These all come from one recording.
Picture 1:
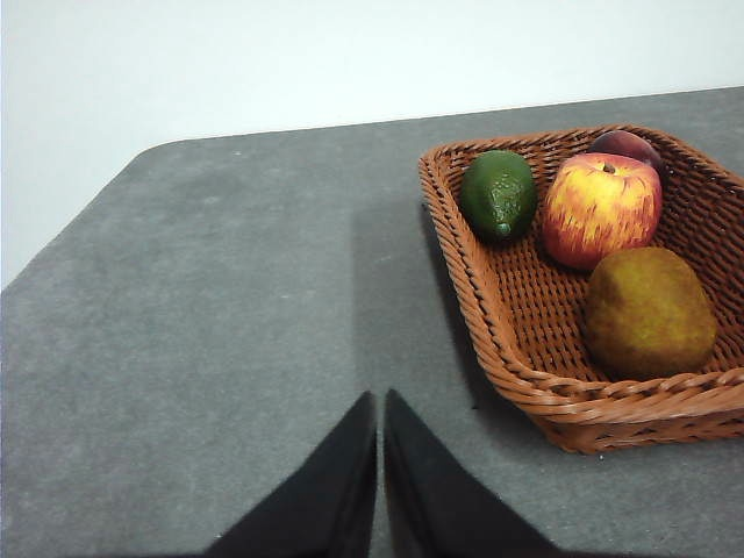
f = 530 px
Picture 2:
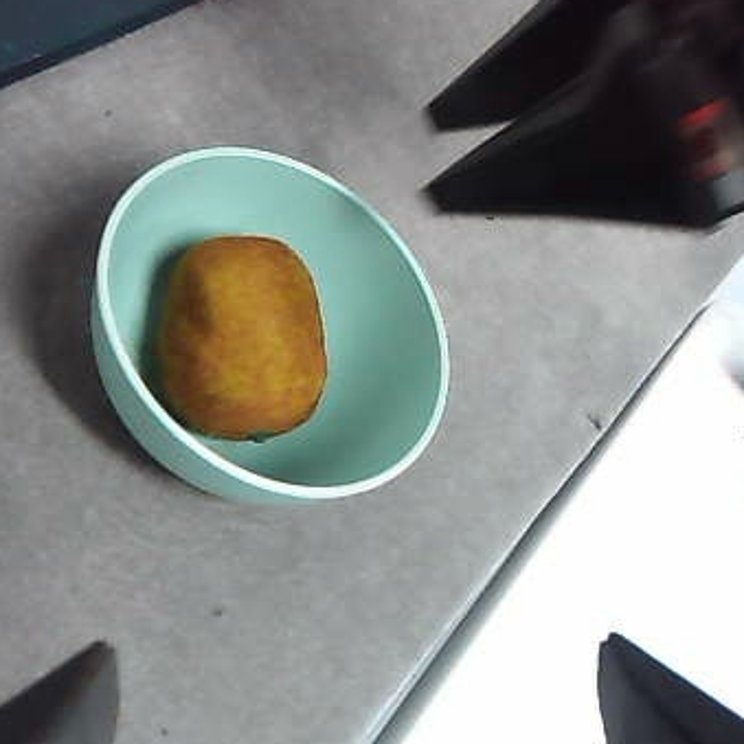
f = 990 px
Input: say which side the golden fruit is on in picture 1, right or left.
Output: right
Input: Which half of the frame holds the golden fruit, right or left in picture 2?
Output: left
